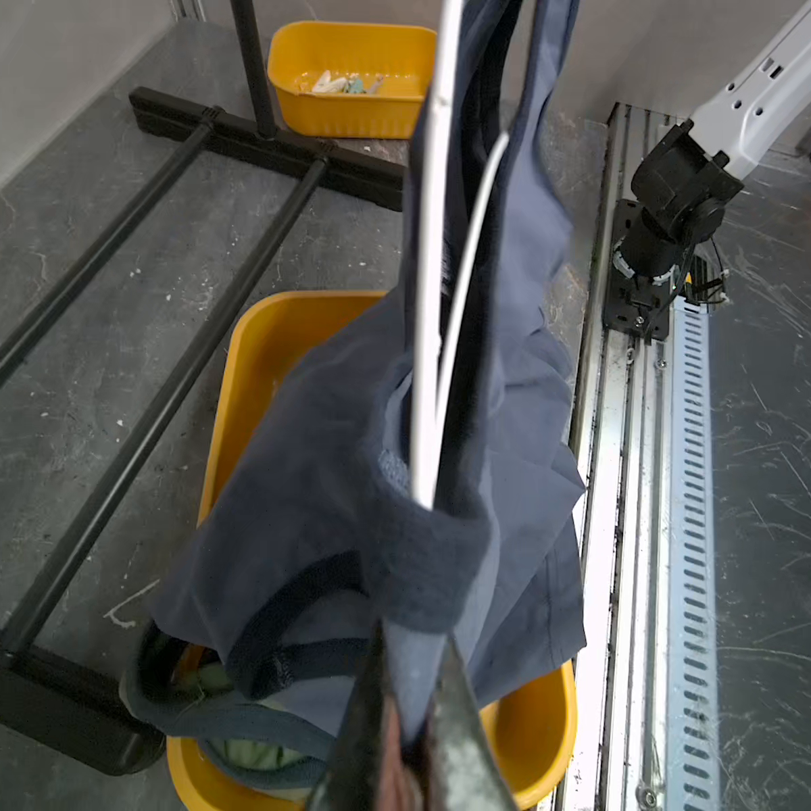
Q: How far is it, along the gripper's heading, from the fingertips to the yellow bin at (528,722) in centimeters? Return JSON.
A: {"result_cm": 11.6}
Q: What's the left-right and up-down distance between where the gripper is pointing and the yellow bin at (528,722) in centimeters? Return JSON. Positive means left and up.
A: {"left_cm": -7.8, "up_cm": -23.9}
